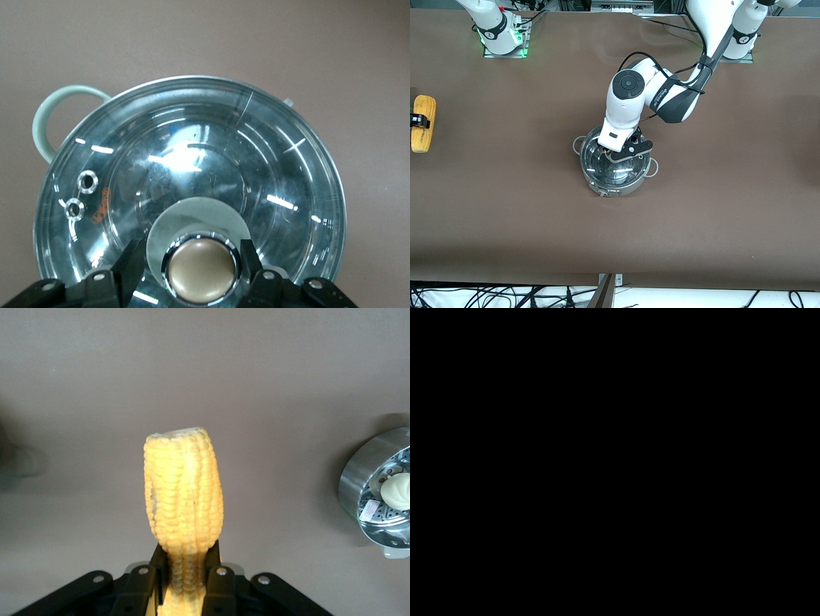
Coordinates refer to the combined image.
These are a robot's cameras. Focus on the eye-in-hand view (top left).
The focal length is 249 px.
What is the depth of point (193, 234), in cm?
13.5
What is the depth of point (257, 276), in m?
0.112
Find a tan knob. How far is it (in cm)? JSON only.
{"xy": [200, 269], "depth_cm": 13.3}
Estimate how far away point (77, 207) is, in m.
0.190
